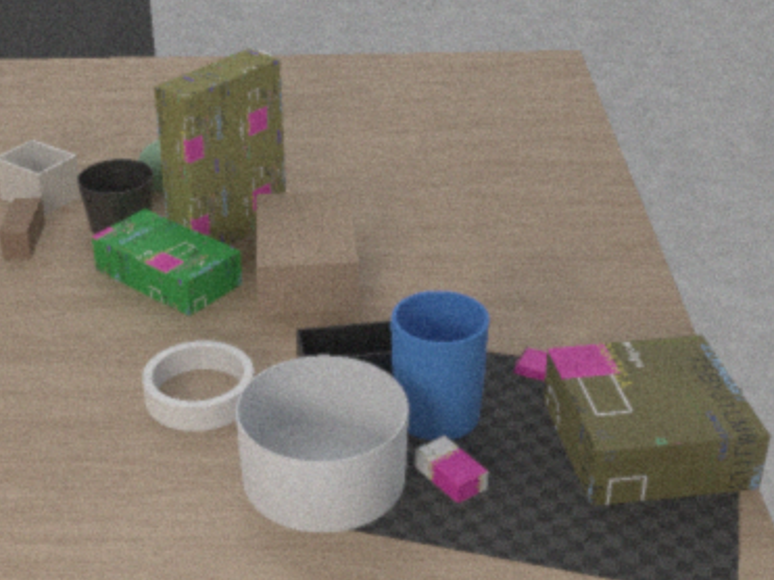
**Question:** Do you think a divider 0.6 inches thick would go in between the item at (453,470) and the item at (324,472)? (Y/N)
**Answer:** N

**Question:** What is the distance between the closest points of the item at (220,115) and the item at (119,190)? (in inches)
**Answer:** About 1.3 inches

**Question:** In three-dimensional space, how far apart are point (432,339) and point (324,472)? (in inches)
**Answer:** About 7.5 inches

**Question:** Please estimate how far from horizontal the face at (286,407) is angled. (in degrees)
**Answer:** About 88 deg

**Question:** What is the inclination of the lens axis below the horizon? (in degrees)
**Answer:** About 33 deg

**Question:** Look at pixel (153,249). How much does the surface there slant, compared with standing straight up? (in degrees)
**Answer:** About 90 deg

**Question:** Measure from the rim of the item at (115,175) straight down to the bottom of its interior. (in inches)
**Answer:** About 2.1 inches

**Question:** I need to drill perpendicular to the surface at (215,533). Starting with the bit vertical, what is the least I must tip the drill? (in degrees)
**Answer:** About 0 deg

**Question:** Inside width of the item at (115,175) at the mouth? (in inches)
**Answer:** About 2.9 inches

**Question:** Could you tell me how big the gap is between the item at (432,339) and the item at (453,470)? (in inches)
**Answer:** About 0.6 inches

